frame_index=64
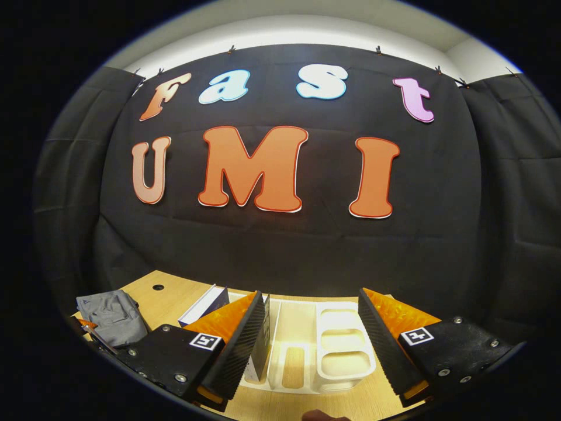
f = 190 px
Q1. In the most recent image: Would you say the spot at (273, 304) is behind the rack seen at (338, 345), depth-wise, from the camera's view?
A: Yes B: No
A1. A

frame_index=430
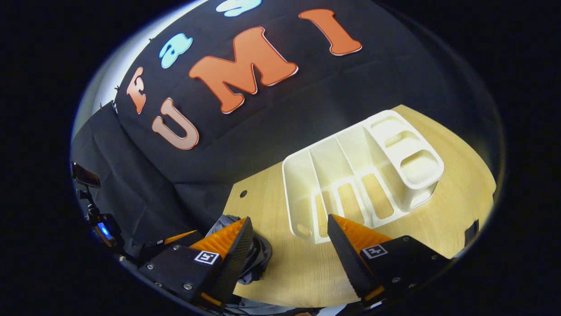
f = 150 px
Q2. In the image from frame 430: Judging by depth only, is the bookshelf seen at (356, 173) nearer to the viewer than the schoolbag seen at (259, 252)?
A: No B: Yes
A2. A

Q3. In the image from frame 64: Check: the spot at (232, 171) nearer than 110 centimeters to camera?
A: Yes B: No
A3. A

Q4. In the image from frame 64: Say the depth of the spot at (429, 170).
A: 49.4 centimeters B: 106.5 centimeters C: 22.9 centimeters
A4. A

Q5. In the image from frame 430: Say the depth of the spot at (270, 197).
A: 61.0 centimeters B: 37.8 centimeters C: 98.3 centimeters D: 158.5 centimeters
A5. A

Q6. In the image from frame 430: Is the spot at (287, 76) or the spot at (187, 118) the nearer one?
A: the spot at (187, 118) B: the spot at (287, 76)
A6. B

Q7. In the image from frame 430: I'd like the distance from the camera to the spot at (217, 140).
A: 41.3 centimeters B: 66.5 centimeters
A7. B

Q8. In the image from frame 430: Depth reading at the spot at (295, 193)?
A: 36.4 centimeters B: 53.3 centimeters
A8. A

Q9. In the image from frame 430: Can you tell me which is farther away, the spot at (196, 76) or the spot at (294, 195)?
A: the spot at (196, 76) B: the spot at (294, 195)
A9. A

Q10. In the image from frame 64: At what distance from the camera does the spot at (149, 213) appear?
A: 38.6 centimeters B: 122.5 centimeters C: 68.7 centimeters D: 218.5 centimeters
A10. C

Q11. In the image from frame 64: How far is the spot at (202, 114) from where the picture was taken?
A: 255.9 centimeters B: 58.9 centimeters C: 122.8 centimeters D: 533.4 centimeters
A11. B

